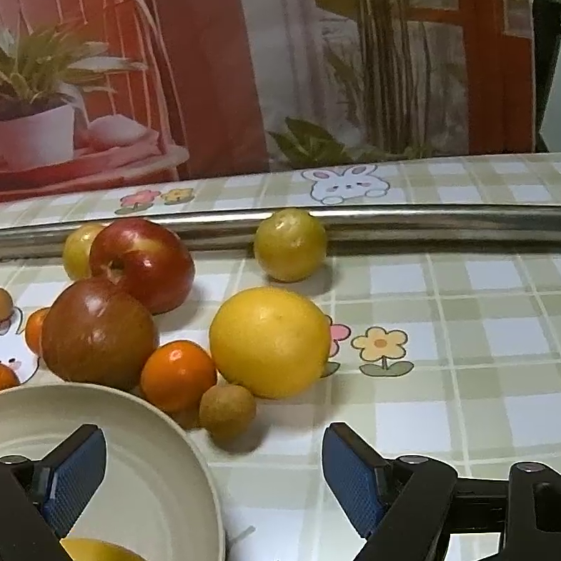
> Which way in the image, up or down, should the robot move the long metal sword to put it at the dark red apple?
Down.
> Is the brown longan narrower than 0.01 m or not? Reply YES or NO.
NO.
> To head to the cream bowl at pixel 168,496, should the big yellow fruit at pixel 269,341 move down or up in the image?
Down.
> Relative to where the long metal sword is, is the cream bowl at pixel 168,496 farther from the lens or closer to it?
Closer.
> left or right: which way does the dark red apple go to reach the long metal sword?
Right.
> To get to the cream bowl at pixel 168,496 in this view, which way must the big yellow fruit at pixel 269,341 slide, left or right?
Left.
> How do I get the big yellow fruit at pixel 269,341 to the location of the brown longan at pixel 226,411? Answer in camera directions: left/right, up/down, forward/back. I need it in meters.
0.021 m left / 0.034 m down / 0.003 m back.
